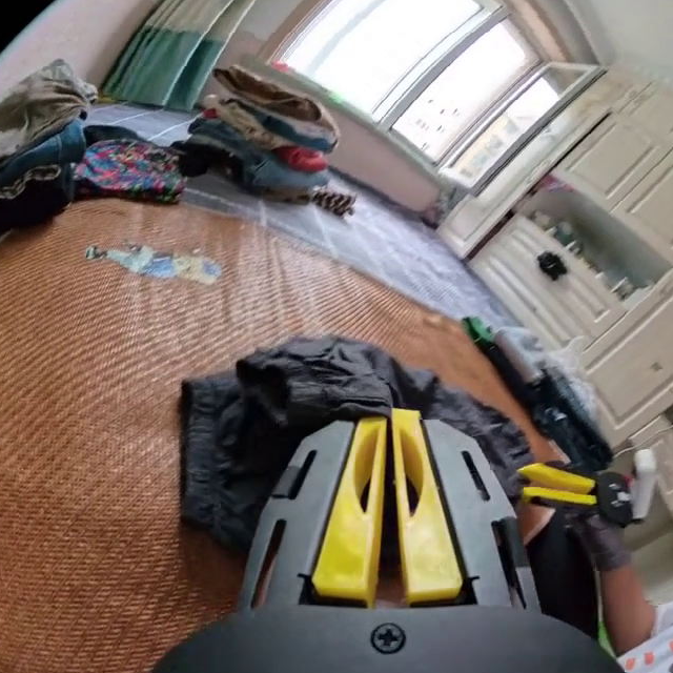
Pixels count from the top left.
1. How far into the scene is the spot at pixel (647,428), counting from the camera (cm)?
90.8 cm
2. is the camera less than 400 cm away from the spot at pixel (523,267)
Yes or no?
yes
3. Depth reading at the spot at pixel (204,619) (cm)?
12.6 cm
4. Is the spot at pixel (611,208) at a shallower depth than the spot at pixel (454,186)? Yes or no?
yes
